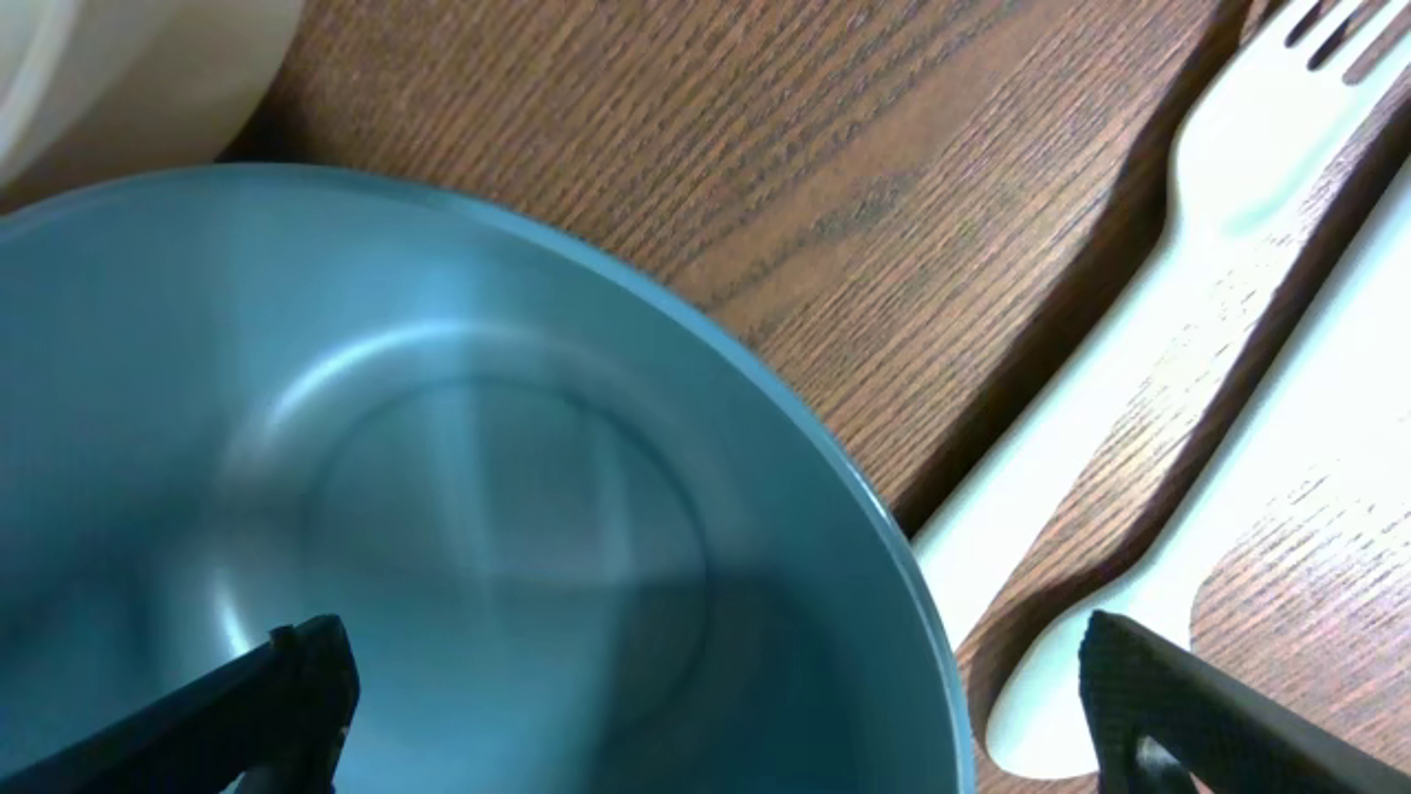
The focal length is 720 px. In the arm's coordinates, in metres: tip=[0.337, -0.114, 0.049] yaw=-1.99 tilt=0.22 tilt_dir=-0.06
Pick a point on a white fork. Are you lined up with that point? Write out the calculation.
White fork: at (1275, 117)
Spot straight below the gripper: (719, 514)
Error right in the picture ≈ 0.095 m
Error up in the picture ≈ 0.075 m
Picture right, in the arm's axes = (cos(yaw), sin(yaw)) = (cos(-1.99), sin(-1.99)) = (-0.407, -0.913)
Picture up, in the arm's axes = (-sin(yaw), cos(yaw)) = (0.913, -0.407)
Move = error right * picture right + error up * picture up = 0.095 * (-0.407, -0.913) + 0.075 * (0.913, -0.407) = (0.030, -0.117) m
Goal = tip + move = (0.337, -0.114) + (0.030, -0.117) = (0.367, -0.231) m
Distance to move = sqrt(0.030^2 + (-0.117)^2) = 0.121 m
Lined up (within 0.02 m)? 0.121 >= 0.02, so no
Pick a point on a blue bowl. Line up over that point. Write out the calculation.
Blue bowl: at (369, 411)
Spot straight below the gripper: (719, 514)
Error right in the picture ≈ -0.075 m
Error up in the picture ≈ 0.018 m
Picture right, in the arm's axes = (cos(yaw), sin(yaw)) = (cos(-1.99), sin(-1.99)) = (-0.407, -0.913)
Picture up, in the arm's axes = (-sin(yaw), cos(yaw)) = (0.913, -0.407)
Move = error right * picture right + error up * picture up = -0.075 * (-0.407, -0.913) + 0.018 * (0.913, -0.407) = (0.047, 0.061) m
Goal = tip + move = (0.337, -0.114) + (0.047, 0.061) = (0.384, -0.053) m
Distance to move = sqrt(0.047^2 + 0.061^2) = 0.077 m
Lined up to begin with (within 0.02 m)? 0.077 >= 0.02, so no
